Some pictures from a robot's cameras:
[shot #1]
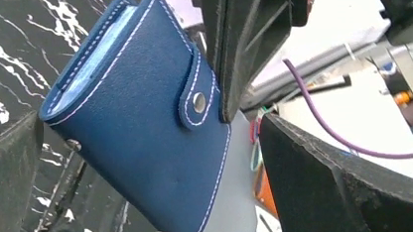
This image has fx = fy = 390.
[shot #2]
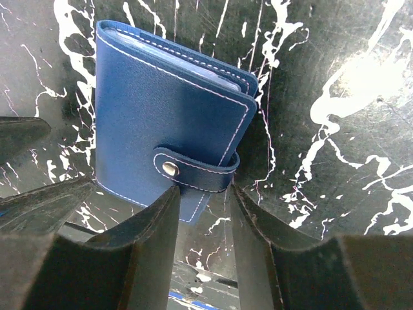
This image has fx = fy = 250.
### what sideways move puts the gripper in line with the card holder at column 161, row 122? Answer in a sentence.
The lateral offset of the card holder at column 161, row 122 from the gripper fingertips is 2.0 centimeters left.

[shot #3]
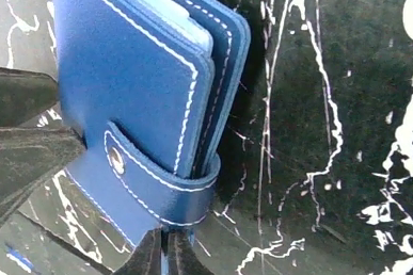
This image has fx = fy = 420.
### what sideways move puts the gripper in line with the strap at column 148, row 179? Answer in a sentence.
The horizontal offset in the image from the tool tip to the strap at column 148, row 179 is 0.5 centimeters left.

